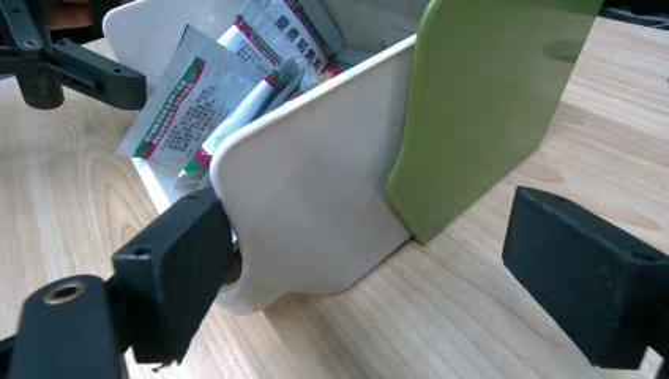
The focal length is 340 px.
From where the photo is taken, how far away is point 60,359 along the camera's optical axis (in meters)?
0.046

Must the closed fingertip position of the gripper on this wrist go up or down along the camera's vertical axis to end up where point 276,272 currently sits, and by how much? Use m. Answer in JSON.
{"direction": "down", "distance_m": 0.021}

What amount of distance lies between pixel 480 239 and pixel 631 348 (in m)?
0.123

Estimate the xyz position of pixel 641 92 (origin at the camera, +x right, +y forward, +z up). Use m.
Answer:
(0.234, 0.259, 0.074)

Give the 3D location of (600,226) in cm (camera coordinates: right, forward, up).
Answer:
(5.6, 7.1, -0.8)

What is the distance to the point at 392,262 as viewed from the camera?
0.180 meters

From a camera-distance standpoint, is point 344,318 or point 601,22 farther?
point 601,22

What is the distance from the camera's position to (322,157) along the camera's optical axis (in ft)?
0.301

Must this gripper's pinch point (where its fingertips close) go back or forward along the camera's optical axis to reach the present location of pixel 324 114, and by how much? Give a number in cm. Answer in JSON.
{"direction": "back", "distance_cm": 2.8}

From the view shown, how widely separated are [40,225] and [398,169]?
0.245 meters

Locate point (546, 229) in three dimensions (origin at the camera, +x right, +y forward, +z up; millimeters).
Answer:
(50, 80, -10)

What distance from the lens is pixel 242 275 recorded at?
3.96 inches

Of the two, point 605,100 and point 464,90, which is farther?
point 605,100

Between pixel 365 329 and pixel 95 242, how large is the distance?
0.174 m

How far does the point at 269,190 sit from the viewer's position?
3.46 inches

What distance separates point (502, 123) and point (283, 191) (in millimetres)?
123

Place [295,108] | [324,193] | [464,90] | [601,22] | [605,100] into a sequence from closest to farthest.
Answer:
[295,108] < [324,193] < [464,90] < [605,100] < [601,22]

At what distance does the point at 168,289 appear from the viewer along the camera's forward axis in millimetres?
63

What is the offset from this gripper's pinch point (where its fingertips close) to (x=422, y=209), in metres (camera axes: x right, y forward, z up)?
(0.031, 0.041, -0.002)

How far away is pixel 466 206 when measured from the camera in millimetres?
192

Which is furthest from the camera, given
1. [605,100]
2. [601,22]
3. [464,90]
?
[601,22]

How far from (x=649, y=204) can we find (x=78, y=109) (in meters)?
0.453

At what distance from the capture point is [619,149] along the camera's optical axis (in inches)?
8.68

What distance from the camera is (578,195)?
199 mm

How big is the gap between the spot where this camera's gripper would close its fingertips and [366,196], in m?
0.009

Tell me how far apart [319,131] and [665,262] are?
7.2 cm

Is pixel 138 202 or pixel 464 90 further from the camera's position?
pixel 138 202
